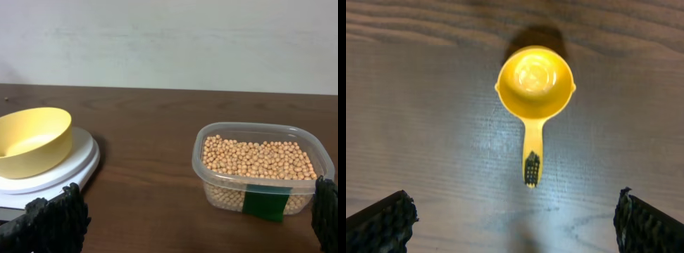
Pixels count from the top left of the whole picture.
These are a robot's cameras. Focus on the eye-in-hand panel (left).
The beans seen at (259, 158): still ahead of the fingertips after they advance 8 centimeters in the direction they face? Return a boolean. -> true
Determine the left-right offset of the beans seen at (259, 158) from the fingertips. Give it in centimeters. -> From here, 8.3 centimeters right.
